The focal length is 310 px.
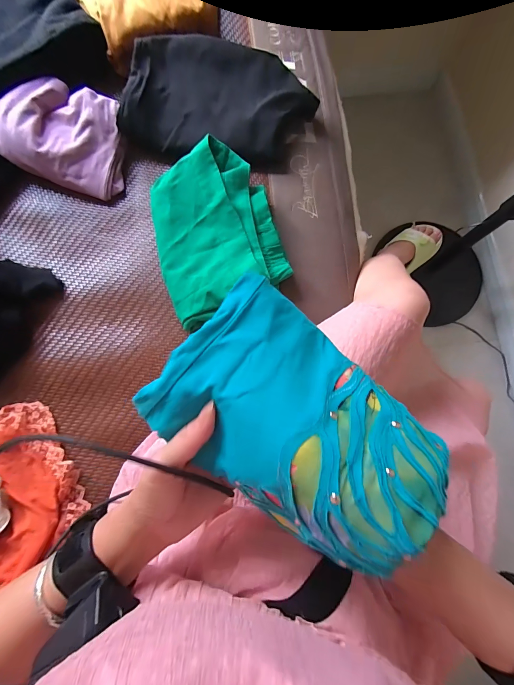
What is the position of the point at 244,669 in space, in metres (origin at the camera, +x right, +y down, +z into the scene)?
(-0.006, 0.163, 0.153)

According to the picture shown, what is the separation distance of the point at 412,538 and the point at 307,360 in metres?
0.125

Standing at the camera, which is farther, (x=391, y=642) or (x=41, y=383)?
(x=41, y=383)

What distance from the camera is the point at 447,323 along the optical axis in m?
0.994

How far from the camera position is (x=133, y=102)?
47.7 cm

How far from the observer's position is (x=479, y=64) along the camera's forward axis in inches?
36.05

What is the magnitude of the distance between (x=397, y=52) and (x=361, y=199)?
42.5 centimetres

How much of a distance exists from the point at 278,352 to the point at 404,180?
117.9 cm

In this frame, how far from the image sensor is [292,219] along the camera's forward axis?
19.31 inches

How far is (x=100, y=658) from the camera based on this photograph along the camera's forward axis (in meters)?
0.149

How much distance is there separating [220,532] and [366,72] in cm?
135.8

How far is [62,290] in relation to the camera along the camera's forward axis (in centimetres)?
46.9

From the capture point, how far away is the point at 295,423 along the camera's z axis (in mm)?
198

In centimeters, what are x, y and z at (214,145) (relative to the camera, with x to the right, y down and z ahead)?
(-6.5, -29.9, 46.7)

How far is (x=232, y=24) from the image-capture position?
1.840 feet

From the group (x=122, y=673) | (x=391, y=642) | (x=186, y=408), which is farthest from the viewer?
(x=391, y=642)

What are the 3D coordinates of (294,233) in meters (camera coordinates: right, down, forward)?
(0.059, -0.171, 0.484)

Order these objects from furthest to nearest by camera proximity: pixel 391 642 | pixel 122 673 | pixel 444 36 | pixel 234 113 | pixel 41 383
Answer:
pixel 444 36
pixel 234 113
pixel 41 383
pixel 391 642
pixel 122 673

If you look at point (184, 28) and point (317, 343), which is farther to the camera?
point (184, 28)

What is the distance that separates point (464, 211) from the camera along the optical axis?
3.345ft

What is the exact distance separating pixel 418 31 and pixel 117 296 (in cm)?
122.3

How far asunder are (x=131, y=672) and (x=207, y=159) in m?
0.524

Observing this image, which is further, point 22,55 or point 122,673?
point 22,55
